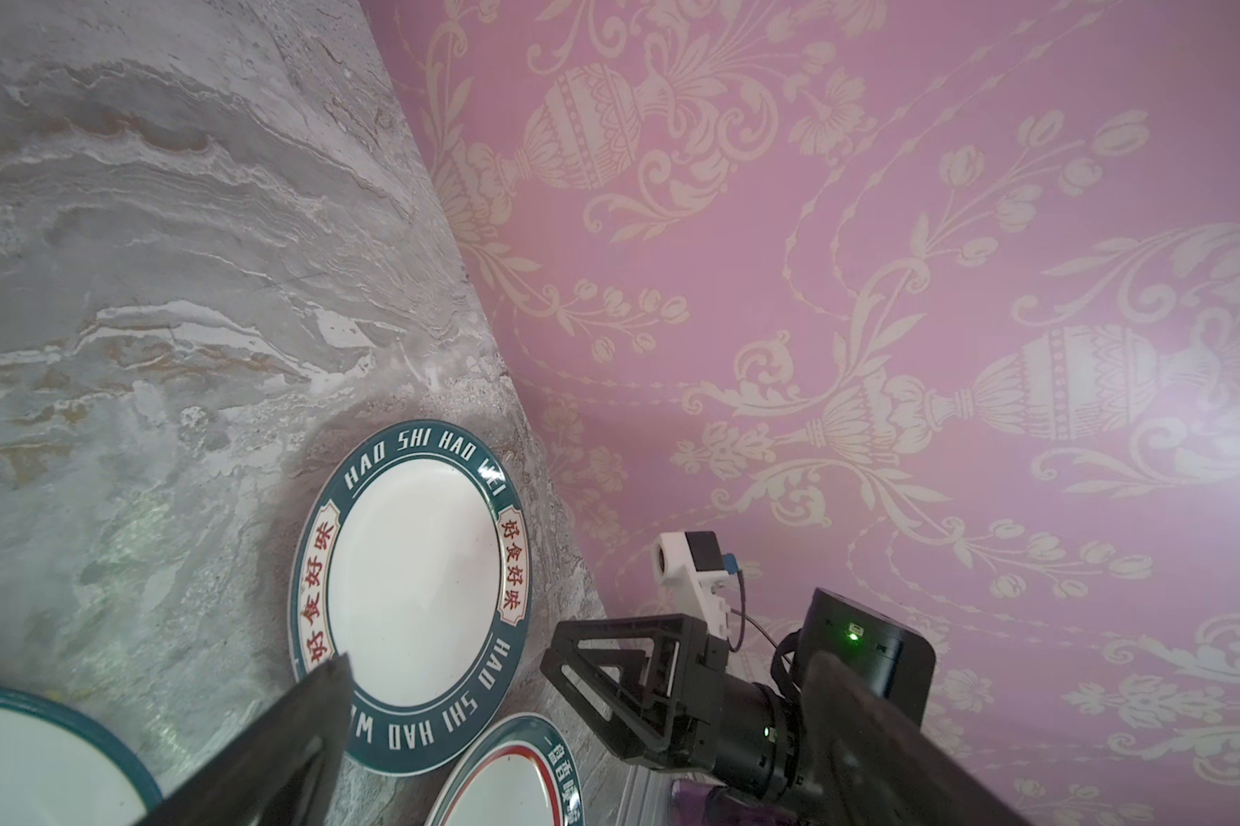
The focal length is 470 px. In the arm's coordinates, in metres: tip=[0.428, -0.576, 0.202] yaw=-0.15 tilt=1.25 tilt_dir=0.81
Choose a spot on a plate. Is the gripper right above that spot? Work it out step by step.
Plate: at (412, 564)
Spot straight below the gripper: (146, 669)
Error right in the image ≈ 0.116 m
Error up in the image ≈ 0.049 m
Image right, in the arm's axes = (cos(yaw), sin(yaw)) = (cos(-0.15), sin(-0.15)) = (0.989, -0.149)
Image up, in the arm's axes = (-sin(yaw), cos(yaw)) = (0.149, 0.989)
Move = error right · image right + error up · image up = 0.116 · (0.989, -0.149) + 0.049 · (0.149, 0.989) = (0.122, 0.031) m
New position = tip + move = (0.428, -0.576) + (0.122, 0.031) = (0.550, -0.545) m
Length of the move = √(0.122² + 0.031²) = 0.126 m
Lined up (within 0.02 m)? 0.126 ≥ 0.02, so no
